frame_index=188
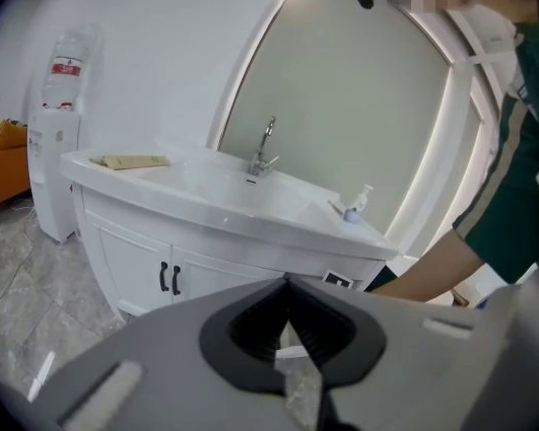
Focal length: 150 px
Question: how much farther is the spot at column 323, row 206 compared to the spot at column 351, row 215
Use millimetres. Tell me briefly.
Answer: Roughly 111 millimetres.

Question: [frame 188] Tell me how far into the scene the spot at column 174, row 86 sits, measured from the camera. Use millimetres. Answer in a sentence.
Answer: That's 522 millimetres.

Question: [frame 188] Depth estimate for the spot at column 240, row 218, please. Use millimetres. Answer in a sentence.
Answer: Its depth is about 297 millimetres.

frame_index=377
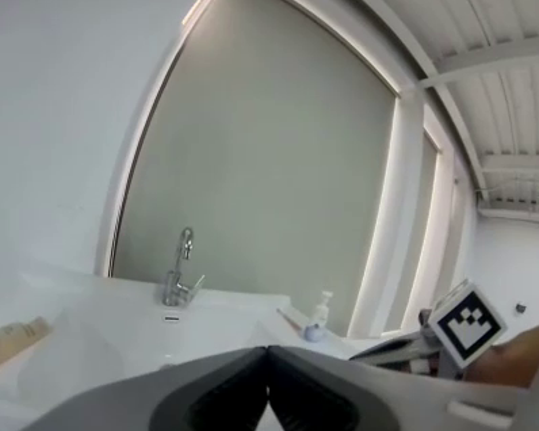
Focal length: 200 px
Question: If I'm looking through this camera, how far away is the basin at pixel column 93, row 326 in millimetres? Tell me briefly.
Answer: 390 millimetres or so.

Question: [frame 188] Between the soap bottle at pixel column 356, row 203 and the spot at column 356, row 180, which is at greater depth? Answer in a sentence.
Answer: I'd go with the spot at column 356, row 180.

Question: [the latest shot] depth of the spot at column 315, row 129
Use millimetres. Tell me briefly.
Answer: Depth: 1115 millimetres.

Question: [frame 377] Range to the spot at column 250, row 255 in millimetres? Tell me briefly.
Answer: Looks like 932 millimetres.

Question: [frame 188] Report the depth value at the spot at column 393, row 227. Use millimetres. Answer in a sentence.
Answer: The depth is 1145 millimetres.

